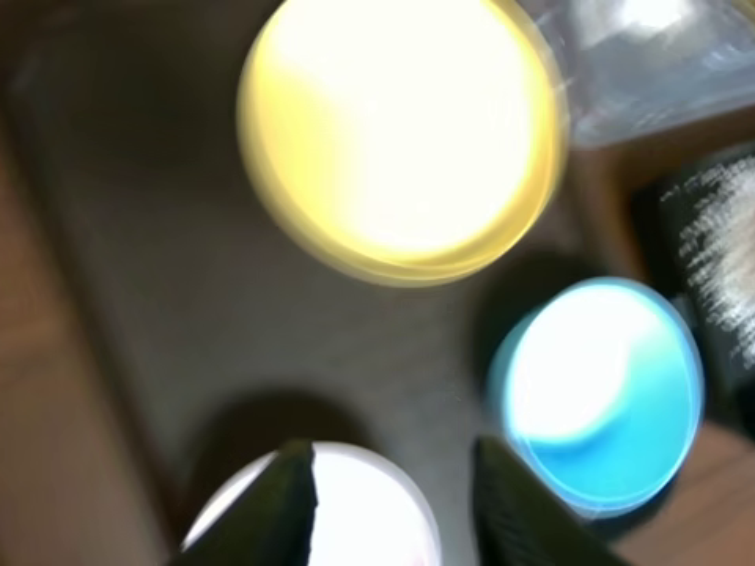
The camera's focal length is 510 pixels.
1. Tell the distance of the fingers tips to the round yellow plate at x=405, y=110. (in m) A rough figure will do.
0.25 m.
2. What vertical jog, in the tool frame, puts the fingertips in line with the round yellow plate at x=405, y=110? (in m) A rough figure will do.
0.03 m up.
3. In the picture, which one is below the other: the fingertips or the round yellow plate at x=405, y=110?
The fingertips.
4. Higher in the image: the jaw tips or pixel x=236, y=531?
The jaw tips.
